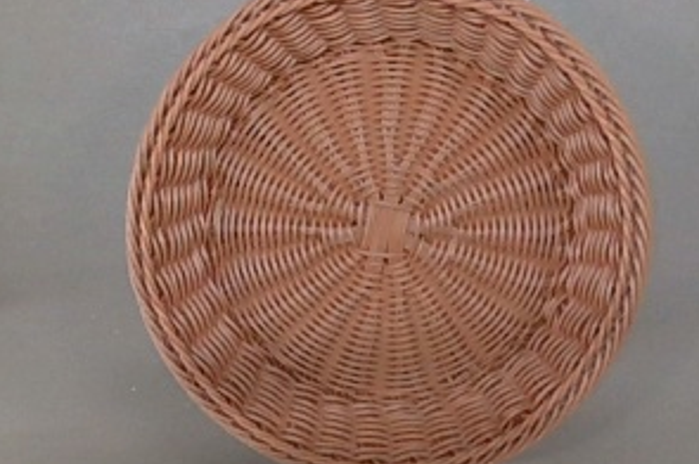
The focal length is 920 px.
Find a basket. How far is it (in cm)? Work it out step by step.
Location: (389, 202)
Edge pixels: (205, 40), (572, 407)
Apparent size = sqrt((572 - 205)^2 + (407 - 40)^2) = 519 px
True size: about 29.0 cm
Distance from the camera = focal length * true size / apparent size = 920 * 29.0 / 519 = 51.4 cm
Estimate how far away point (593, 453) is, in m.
0.59
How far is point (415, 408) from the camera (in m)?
0.57
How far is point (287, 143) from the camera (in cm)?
54.8
